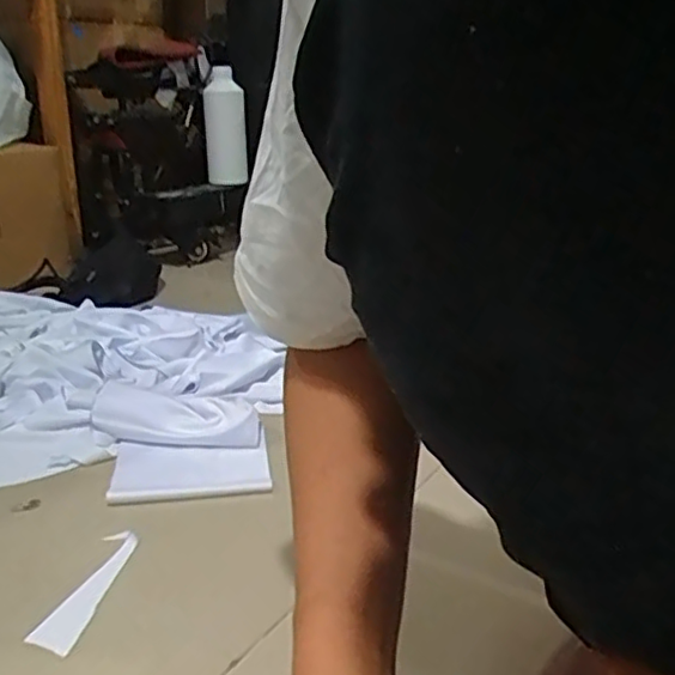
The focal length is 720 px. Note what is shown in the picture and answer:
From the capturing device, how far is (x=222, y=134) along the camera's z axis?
148.7cm

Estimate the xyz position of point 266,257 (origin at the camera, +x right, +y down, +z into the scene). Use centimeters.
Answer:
(-3.8, -4.2, 38.1)

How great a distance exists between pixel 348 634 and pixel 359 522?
2.15 inches

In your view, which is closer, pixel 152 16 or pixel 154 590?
pixel 154 590

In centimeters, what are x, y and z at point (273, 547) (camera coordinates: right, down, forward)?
(-5.3, 17.3, 59.5)

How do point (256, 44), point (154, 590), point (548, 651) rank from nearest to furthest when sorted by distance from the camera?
point (154, 590)
point (548, 651)
point (256, 44)

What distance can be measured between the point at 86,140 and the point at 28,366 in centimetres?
79.8

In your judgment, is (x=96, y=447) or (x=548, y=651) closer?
(x=96, y=447)

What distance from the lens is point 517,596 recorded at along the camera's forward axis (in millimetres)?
1233

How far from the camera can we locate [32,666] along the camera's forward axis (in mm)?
472

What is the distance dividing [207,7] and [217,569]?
1349 millimetres

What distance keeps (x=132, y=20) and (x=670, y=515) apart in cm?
170.5

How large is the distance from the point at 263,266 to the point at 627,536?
261 millimetres

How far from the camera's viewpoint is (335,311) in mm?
383

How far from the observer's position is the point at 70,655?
1.580 ft

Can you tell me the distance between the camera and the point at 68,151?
1.44m

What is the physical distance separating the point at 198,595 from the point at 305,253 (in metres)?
0.31

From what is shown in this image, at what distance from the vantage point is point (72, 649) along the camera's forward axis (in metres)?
0.49

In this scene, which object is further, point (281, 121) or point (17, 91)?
point (17, 91)

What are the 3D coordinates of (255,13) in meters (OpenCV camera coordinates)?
(-0.167, -0.661, 1.476)

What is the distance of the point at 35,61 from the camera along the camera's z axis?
1.33 meters

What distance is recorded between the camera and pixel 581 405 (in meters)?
0.42

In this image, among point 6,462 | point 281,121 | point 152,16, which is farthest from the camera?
point 152,16
